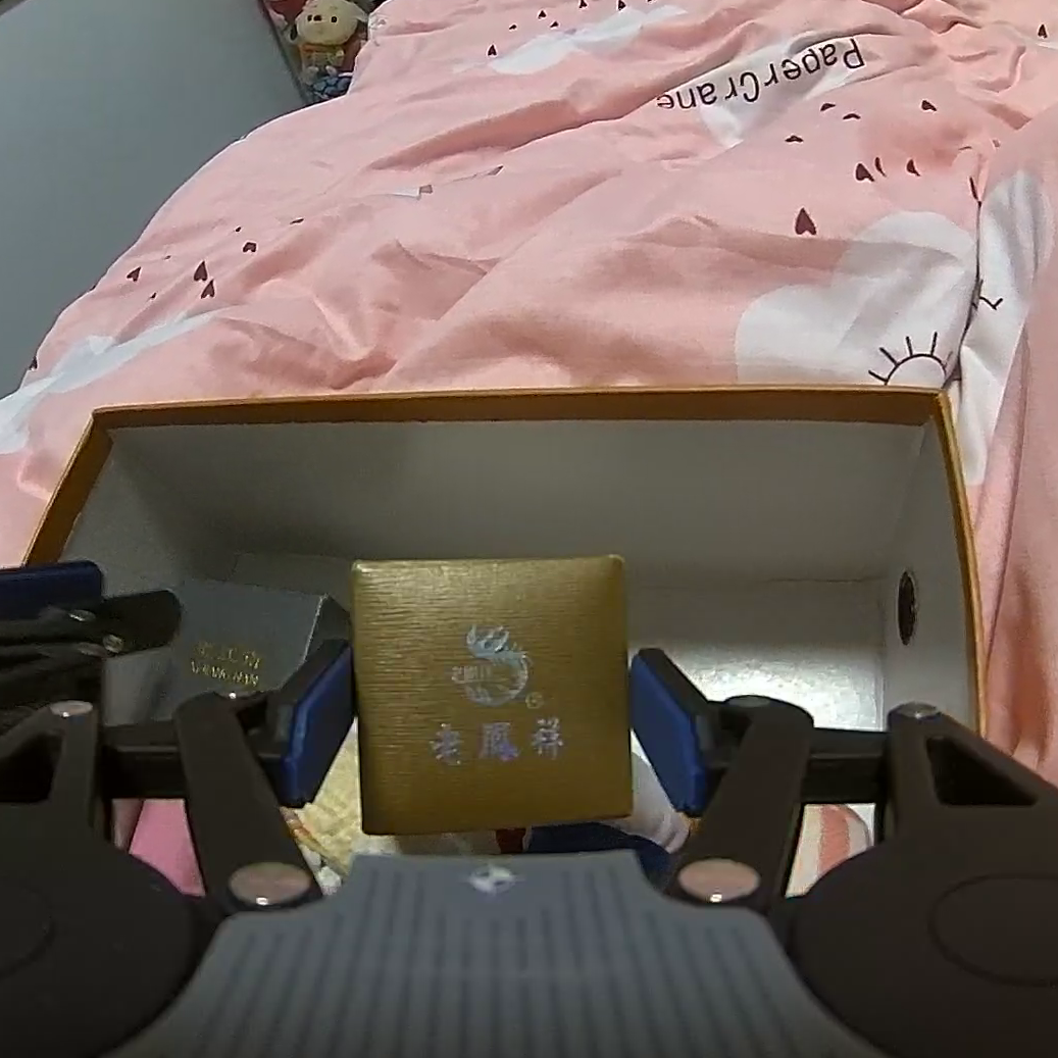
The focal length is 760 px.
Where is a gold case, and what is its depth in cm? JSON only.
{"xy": [490, 691], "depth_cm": 13.7}
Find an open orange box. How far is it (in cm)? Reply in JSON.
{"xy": [958, 507], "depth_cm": 16.1}
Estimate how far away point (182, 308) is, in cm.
46.2
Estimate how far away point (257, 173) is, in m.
0.60
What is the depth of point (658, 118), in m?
0.52
